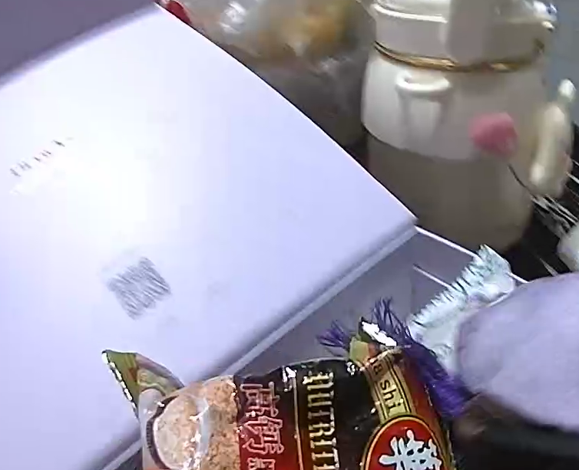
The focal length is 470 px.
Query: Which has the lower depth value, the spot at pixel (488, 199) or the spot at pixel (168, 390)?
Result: The spot at pixel (168, 390).
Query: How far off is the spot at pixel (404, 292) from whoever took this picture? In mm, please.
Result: Approx. 214 mm.
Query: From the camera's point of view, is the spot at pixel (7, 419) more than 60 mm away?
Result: Yes.
